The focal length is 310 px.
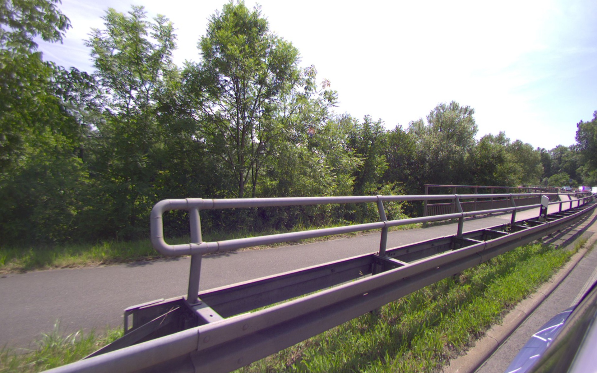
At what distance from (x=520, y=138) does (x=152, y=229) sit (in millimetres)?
76765

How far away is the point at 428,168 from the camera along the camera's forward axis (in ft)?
121

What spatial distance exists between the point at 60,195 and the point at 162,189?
1.89m

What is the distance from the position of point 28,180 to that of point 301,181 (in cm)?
614

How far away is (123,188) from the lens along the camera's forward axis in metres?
6.10

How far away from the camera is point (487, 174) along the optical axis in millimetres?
35652

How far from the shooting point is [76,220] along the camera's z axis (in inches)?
241

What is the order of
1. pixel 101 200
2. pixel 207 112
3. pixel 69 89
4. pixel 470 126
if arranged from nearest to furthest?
pixel 69 89 → pixel 101 200 → pixel 207 112 → pixel 470 126

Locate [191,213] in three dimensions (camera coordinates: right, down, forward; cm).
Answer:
(-237, 67, 711)

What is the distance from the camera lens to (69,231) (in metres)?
6.45

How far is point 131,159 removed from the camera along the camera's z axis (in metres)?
6.09

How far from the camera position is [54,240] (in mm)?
6304

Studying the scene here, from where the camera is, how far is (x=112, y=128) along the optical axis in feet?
20.4

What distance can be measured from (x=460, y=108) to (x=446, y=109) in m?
2.10

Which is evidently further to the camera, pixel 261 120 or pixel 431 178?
pixel 431 178

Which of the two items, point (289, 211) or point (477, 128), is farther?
point (477, 128)

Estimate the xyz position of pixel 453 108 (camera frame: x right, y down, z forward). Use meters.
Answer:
(21.71, -9.79, 42.24)

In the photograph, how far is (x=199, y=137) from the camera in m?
7.97

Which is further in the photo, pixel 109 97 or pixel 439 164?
pixel 439 164

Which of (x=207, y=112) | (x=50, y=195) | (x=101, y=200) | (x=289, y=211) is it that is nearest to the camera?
(x=50, y=195)

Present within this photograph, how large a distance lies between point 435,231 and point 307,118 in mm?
4455

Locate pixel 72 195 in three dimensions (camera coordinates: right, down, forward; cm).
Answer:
(-468, 26, 651)

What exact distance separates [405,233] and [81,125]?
742 cm
